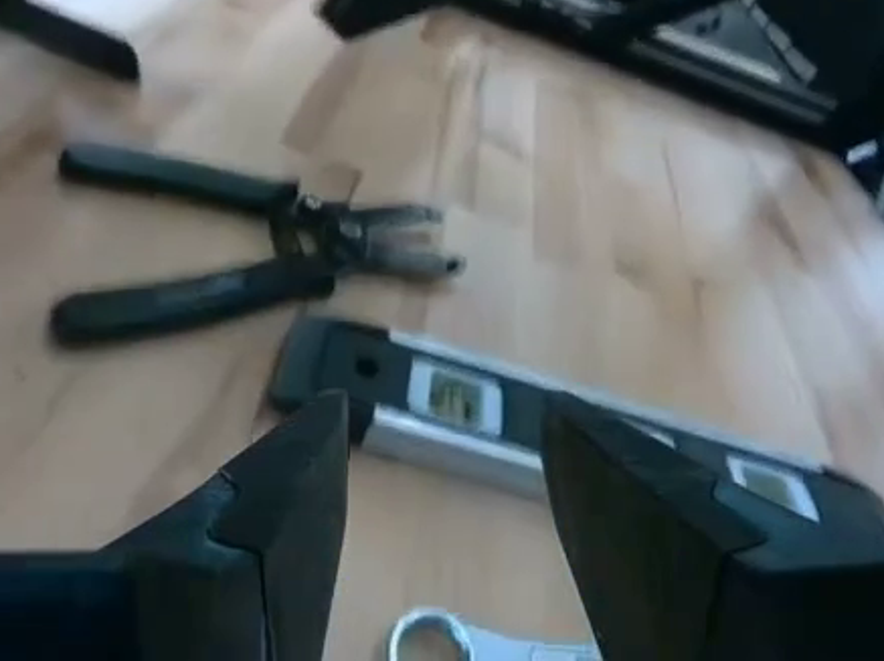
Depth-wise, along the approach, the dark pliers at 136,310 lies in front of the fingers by 9.8 cm.
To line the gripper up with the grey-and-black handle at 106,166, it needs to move 12.0 cm left.
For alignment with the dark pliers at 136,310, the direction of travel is left.
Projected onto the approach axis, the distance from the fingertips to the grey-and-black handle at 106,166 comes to 15.9 cm.
